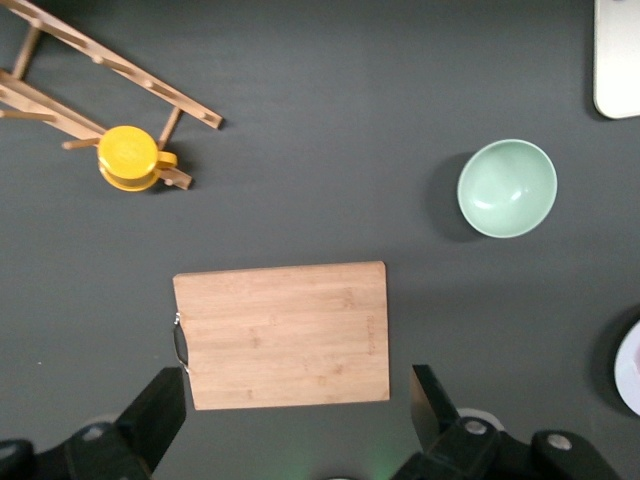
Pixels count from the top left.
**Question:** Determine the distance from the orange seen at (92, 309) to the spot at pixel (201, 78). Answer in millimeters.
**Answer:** no orange in this image

**Question:** Locate the board and estimate the distance from the camera (millimeters).
**Answer:** (285, 335), 623 millimeters

